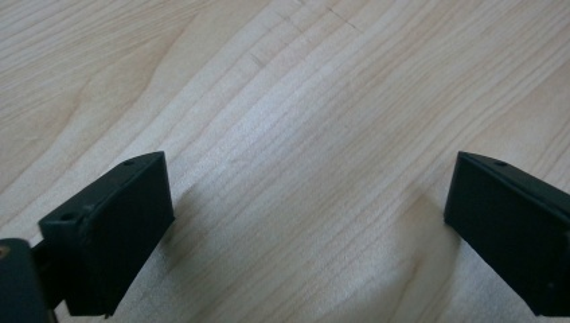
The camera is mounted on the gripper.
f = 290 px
What's the depth to pixel 178,131, in centimeters? Tell me briefly.
Pixel 178,131 lies at roughly 10.9 centimeters from the camera.
What's the depth to pixel 469,226, in centimeters? Tell me briefly.
Pixel 469,226 lies at roughly 7.9 centimeters from the camera.
What's the depth to pixel 402,244, in centimeters? Tell me briefly.
Pixel 402,244 lies at roughly 9.3 centimeters from the camera.
What's the depth to pixel 438,242, in centimeters? Tell me briefly.
Pixel 438,242 lies at roughly 9.4 centimeters from the camera.
What's the depth to pixel 523,224, in centimeters? Tell me briefly.
Pixel 523,224 lies at roughly 6.3 centimeters from the camera.
What's the depth to pixel 287,156, in centimeters? Tell me briefly.
Pixel 287,156 lies at roughly 10.5 centimeters from the camera.
What distance separates pixel 205,190 from the camera, in centimeters? Tell me briefly.
Along the camera's viewing axis, pixel 205,190 is 10.0 centimeters out.
Next, the distance between pixel 178,131 and pixel 402,244. In centimeters, please. Tell me briefly.
The actual distance between pixel 178,131 and pixel 402,244 is close to 8.8 centimeters.
